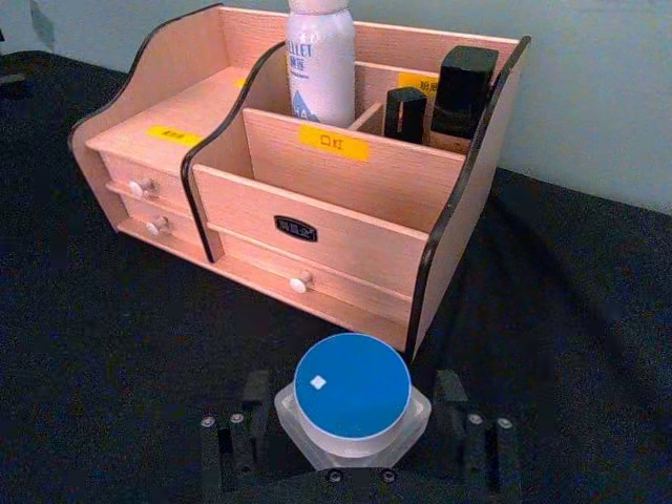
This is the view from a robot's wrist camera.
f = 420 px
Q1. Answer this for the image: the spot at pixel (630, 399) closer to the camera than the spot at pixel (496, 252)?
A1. Yes

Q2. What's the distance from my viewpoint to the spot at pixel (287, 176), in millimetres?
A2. 308 millimeters

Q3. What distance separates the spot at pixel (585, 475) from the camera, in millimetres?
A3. 206 millimeters

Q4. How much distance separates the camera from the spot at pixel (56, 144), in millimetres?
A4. 484 millimeters

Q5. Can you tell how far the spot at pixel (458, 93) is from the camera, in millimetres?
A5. 230 millimeters

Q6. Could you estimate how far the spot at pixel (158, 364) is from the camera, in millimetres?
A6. 263 millimeters

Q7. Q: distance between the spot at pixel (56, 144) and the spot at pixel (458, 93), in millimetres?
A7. 473 millimeters

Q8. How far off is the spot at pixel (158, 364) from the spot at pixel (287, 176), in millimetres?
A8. 156 millimeters

